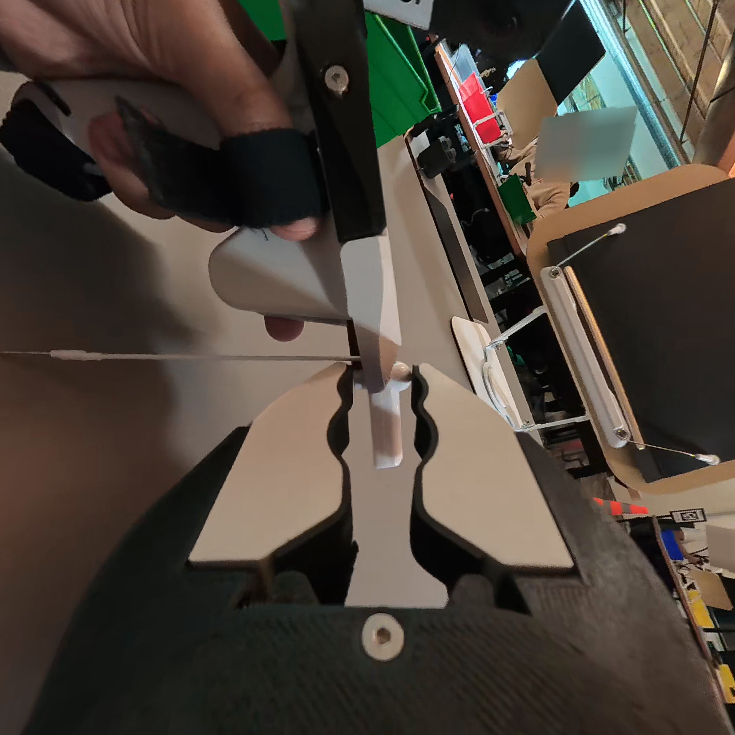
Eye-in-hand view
Would you say the surface at 182,494 sits under 5 cm away from the camera?
A) Yes
B) No
B
Depth check: is the surface at 541,547 in front of the surface at 707,338 from the camera's point of view?
A) No
B) Yes
B
At what distance from the camera does the surface at 427,535 appear?
A) 2.2 cm
B) 7.0 cm
C) 1.3 cm
D) 4.0 cm
B
